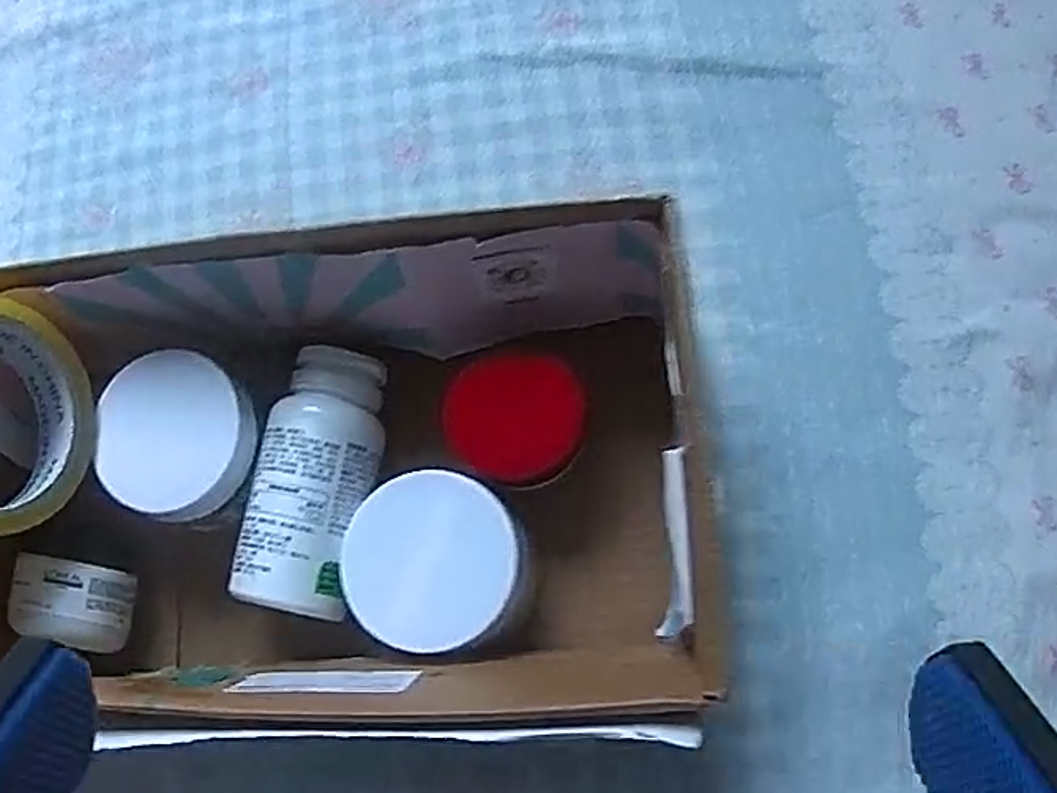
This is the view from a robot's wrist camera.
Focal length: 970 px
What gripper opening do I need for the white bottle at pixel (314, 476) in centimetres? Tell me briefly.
Edge to edge, the white bottle at pixel (314, 476) spans 4.5 cm.

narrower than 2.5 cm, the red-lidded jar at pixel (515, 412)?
No.

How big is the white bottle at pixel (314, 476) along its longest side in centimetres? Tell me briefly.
From one end to the other, the white bottle at pixel (314, 476) is roughly 10.4 cm.

